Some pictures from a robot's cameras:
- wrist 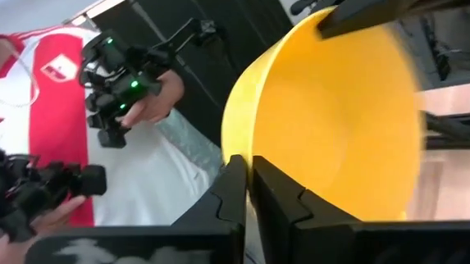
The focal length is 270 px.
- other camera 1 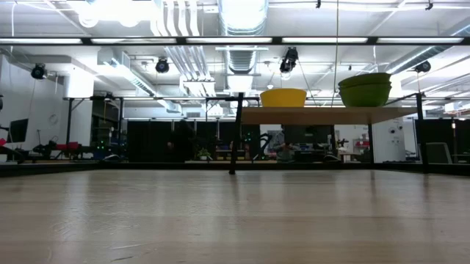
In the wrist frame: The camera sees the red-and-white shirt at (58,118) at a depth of 1.8 feet.
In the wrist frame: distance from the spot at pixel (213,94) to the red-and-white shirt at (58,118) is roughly 7.2 feet
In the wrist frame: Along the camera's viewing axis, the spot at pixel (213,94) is 8.9 feet out.
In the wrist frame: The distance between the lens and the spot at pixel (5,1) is 6.2 feet.
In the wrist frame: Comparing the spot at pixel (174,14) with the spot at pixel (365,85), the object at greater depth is the spot at pixel (174,14).
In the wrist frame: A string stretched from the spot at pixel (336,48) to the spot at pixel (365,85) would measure 0.1 feet.
